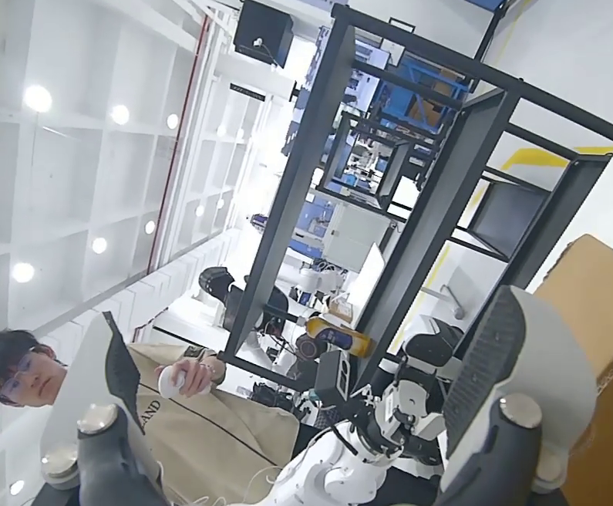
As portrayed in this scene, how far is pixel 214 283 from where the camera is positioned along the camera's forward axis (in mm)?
1874

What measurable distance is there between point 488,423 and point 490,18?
4.219 meters

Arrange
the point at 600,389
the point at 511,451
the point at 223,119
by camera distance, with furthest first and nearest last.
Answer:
the point at 223,119 > the point at 600,389 > the point at 511,451

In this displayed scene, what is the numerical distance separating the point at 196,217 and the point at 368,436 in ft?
21.232

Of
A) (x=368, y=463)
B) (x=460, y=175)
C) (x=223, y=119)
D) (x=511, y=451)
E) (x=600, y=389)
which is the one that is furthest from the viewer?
(x=223, y=119)

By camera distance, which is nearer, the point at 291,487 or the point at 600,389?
the point at 600,389

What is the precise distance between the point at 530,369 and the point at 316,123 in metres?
0.751

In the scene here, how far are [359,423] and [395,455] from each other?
5.9cm

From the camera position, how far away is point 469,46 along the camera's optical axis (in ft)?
11.344

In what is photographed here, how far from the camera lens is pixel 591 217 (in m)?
0.539

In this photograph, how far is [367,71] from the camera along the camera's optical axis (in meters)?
1.026

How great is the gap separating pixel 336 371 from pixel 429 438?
13.0cm

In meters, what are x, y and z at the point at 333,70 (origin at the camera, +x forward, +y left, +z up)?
(0.732, -0.046, 0.340)

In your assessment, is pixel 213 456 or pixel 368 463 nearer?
pixel 368 463

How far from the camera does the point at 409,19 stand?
3480 mm

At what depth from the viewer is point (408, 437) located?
43.5 cm

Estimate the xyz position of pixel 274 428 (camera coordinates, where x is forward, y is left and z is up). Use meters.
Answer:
(1.002, 0.095, -0.493)

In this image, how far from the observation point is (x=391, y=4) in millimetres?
3477

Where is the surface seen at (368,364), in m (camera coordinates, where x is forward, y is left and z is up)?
(0.914, -0.146, -0.290)

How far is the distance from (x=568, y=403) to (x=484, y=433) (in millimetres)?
19

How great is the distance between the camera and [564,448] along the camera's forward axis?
71mm

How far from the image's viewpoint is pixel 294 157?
769mm

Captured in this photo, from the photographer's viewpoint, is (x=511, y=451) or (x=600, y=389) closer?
(x=511, y=451)
